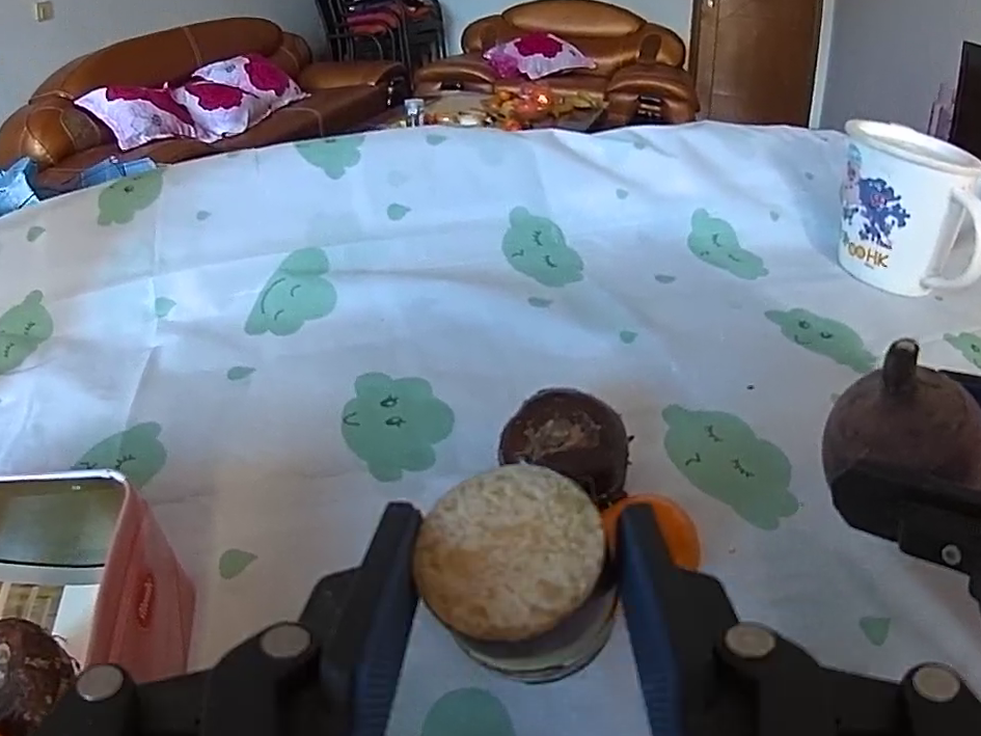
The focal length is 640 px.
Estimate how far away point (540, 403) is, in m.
0.213
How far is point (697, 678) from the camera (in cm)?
7.2
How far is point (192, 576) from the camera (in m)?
0.176
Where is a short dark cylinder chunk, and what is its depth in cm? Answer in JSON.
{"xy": [511, 568], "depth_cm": 10.2}
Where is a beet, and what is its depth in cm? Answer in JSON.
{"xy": [906, 434], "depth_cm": 13.5}
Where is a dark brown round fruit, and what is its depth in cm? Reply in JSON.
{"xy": [566, 440], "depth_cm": 20.3}
